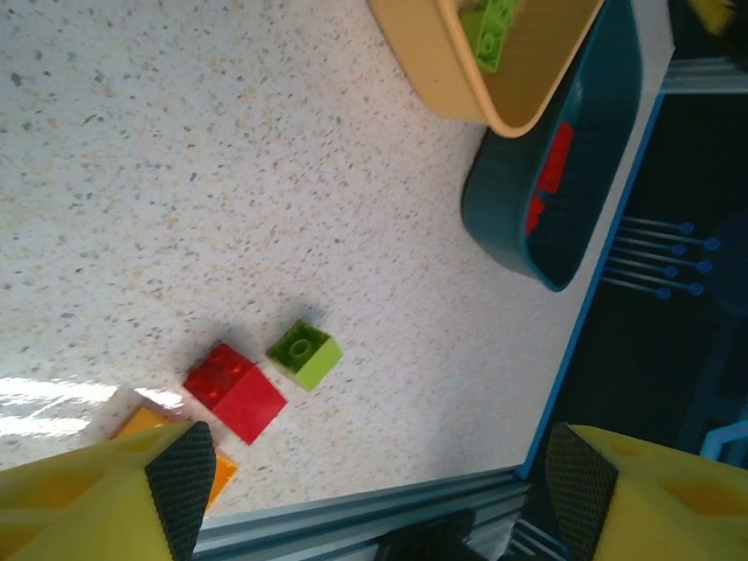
Query: Moving the red lego located at [229, 385] away from the photo's centre by pulling: which side is the puller on, left or right?
Result: left
Query: A gripper heading camera-right to come level with the red lego located at [229, 385] halts here. Which error is this, stopped short or overshot?
Result: overshot
